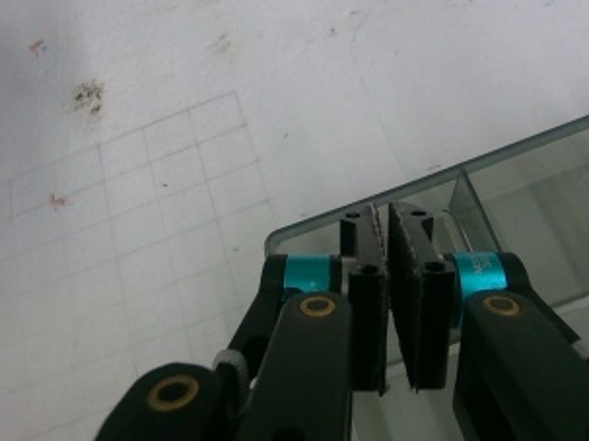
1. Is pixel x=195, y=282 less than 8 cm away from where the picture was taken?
no
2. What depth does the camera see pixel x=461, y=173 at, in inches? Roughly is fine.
~5 in
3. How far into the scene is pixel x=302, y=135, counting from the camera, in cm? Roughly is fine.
~19 cm
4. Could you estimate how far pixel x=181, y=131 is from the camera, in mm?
~205 mm
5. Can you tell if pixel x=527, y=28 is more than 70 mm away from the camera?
yes
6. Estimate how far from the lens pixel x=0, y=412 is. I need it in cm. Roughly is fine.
~18 cm
